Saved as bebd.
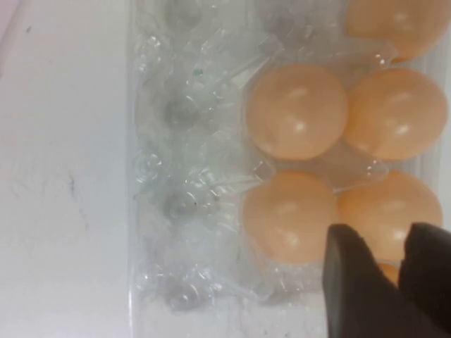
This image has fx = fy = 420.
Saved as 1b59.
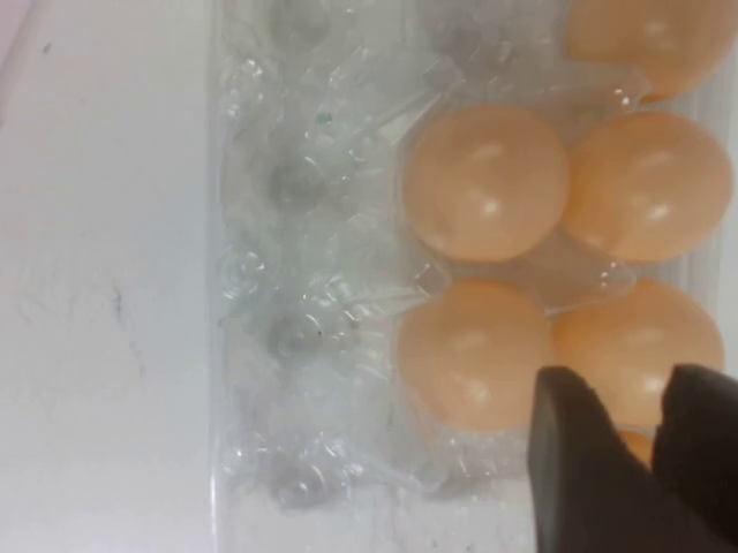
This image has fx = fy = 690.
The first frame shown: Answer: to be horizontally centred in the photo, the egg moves left.
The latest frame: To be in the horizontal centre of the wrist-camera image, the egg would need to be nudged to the left.
